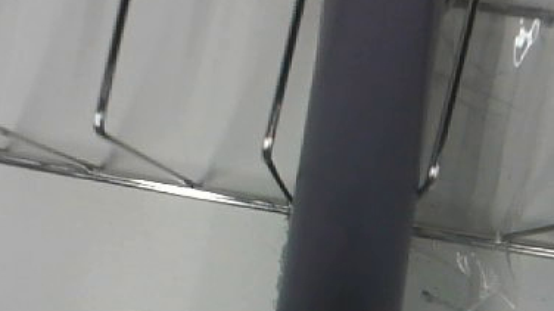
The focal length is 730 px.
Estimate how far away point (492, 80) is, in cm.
25.0
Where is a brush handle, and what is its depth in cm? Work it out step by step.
Location: (345, 302)
Edges: (282, 278), (403, 294)
Size in pixels = sqrt((403 - 282)**2 + (294 - 278)**2) = 122 px
Actual size ~ 3.1 cm
Distance from the camera = focal length * actual size / size in pixels = 730 * 3.1 / 122 = 18.5 cm
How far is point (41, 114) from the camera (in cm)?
26.1
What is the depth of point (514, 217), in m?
0.251
